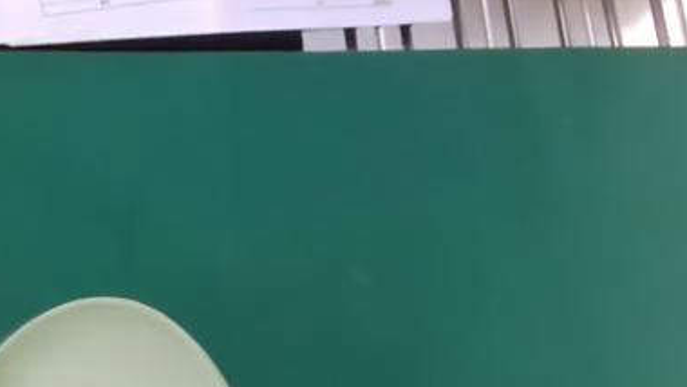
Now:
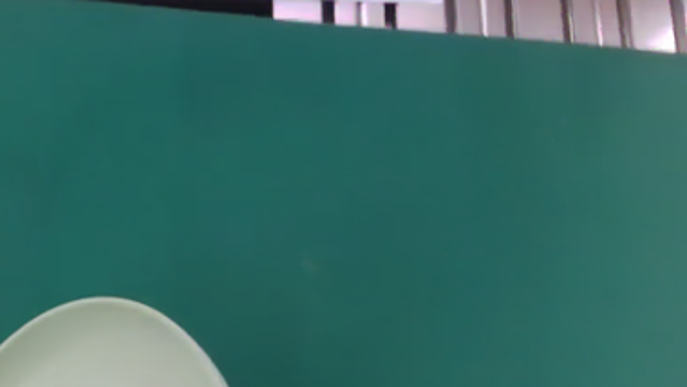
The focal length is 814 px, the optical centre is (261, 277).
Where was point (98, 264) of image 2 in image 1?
[176, 295]
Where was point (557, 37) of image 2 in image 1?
[555, 43]
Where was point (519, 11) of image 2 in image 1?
[519, 23]
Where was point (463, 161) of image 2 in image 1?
[483, 167]
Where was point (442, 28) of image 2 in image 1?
[452, 44]
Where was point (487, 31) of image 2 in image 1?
[492, 44]
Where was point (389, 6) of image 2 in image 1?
[404, 28]
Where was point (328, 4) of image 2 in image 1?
[350, 32]
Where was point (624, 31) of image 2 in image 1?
[612, 32]
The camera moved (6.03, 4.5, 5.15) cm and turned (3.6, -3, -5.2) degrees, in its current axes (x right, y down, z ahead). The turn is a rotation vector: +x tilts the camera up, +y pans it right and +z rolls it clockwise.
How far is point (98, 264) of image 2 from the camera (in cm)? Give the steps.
Same point in image 1: (176, 295)
Lens distortion: small
Without the rotation = (176, 295) rotated by (-3.6, 3, 5.2) degrees = (215, 340)
Parallax in x = 215 - 98 = 117 px
Pixels from centre = 215 - 261 = -46 px
Depth = (focal length * move right - pixels from centre * move ahead) / parallax = (814 * 6.03 - (-46) * 5.15) / 117 = (4908.42 - (-236.9)) / 117 = 5145.32 / 117 = 44.0 cm
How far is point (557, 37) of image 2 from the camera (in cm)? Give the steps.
Same point in image 1: (555, 43)
Lens distortion: small
Without the rotation = (555, 43) rotated by (-3.6, 3, 5.2) degrees = (617, 123)
Parallax in y = 123 - 37 = 86 px
Pixels from centre = 123 - 277 = -154 px
Depth = (focal length * move down - pixels from centre * move ahead) / parallax = (814 * 4.5 - (-154) * 5.15) / 86 = (3663 - (-793.1)) / 86 = 4456.1 / 86 = 51.8 cm
